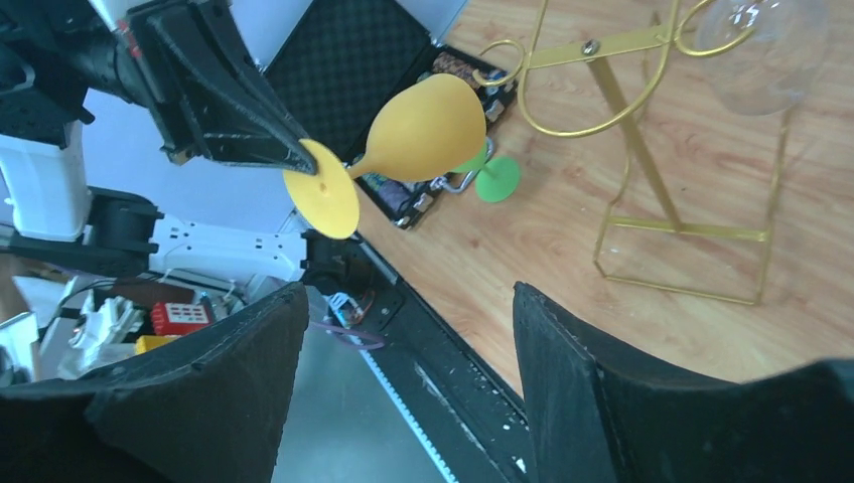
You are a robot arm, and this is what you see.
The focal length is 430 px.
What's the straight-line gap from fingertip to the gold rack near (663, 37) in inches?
6.9 in
